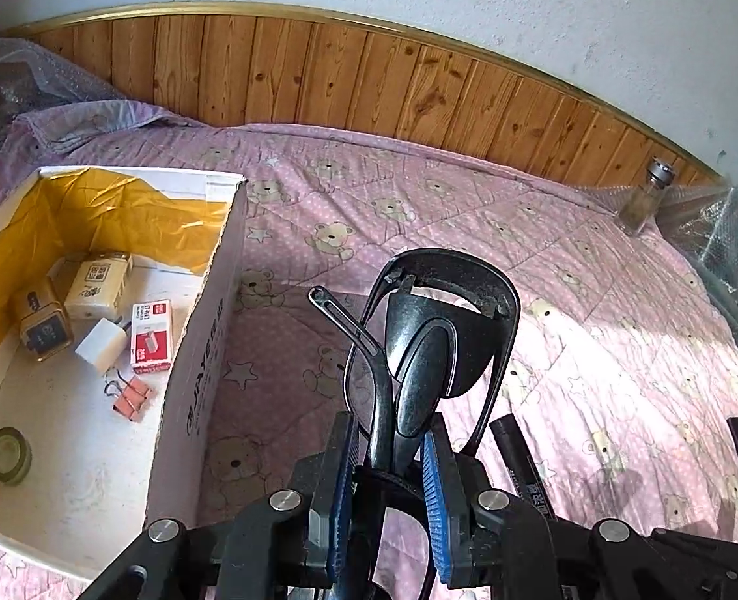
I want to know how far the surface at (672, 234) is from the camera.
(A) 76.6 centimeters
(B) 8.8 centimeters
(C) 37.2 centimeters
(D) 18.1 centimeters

(A)

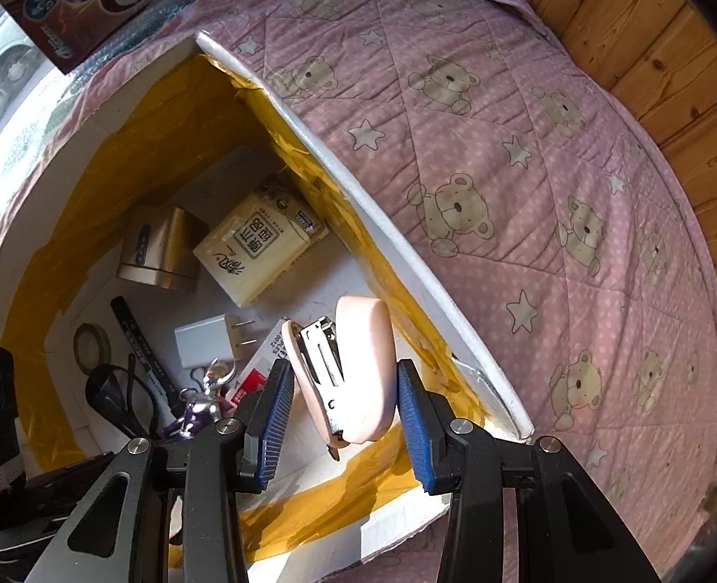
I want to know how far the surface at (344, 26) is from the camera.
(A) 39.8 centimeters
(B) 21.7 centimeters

(B)

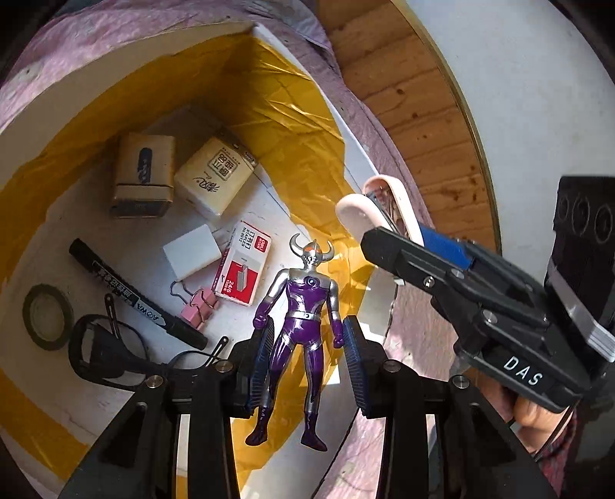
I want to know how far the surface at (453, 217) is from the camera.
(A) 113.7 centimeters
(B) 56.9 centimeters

(B)

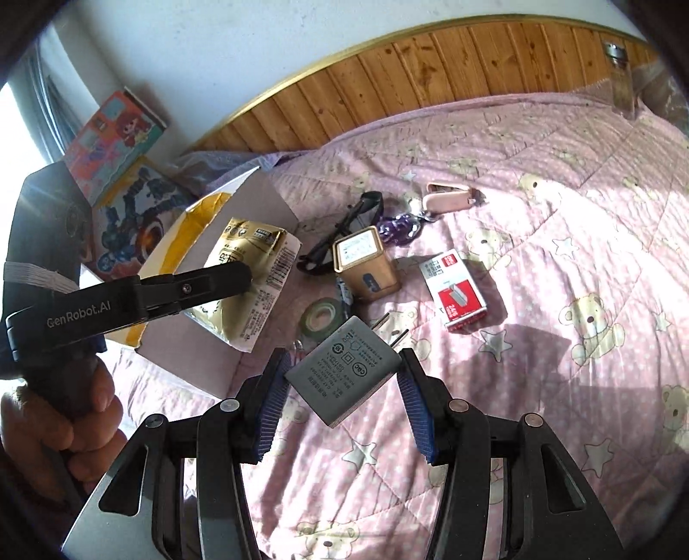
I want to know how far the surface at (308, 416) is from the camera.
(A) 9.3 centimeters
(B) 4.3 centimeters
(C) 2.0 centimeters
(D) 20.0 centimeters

(D)

